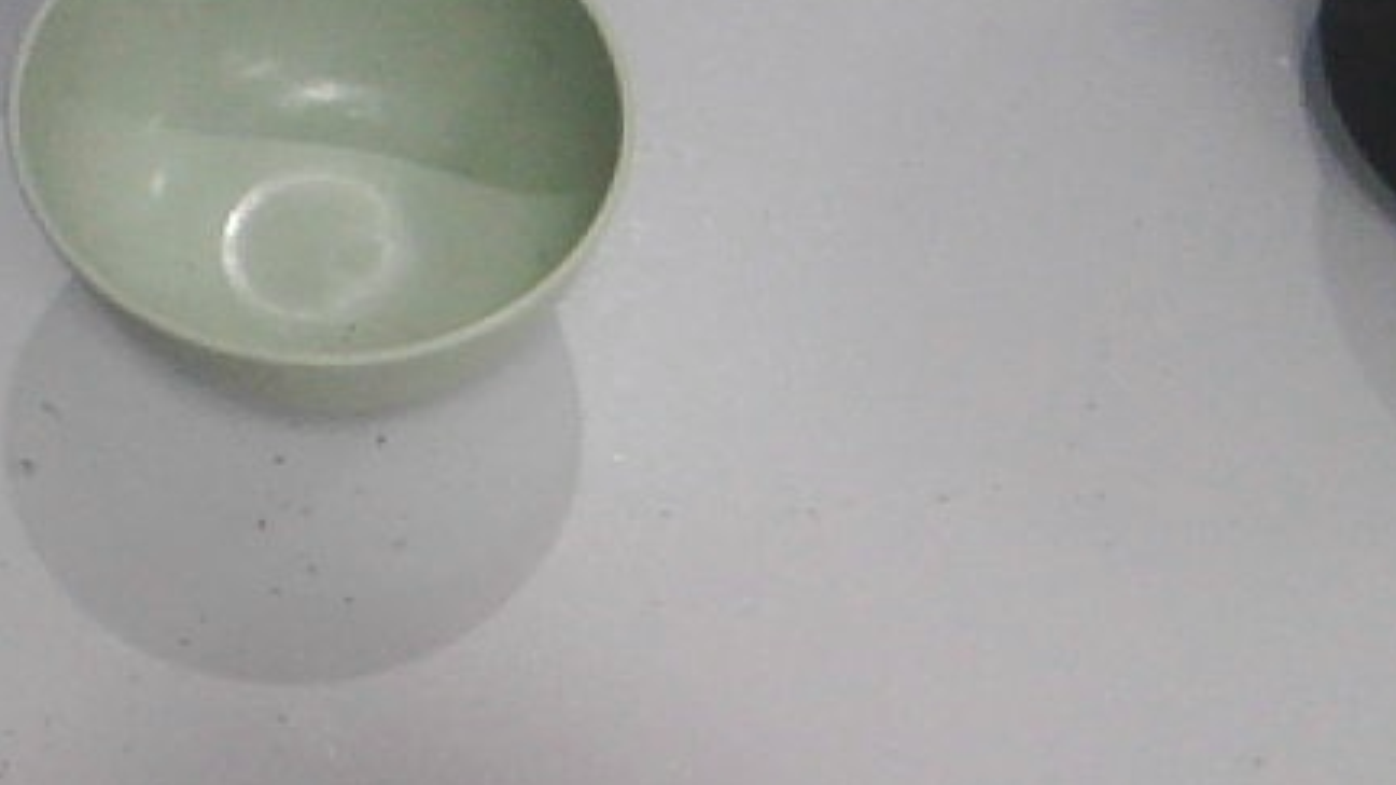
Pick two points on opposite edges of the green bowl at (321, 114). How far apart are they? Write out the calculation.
Actual size ≈ 12.8 cm
Edge pixels: (11, 125), (625, 125)
Size in pixels = 625 - 11 = 614 px
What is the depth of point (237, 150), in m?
0.401
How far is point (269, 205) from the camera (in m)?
0.399
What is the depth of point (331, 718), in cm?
35.0
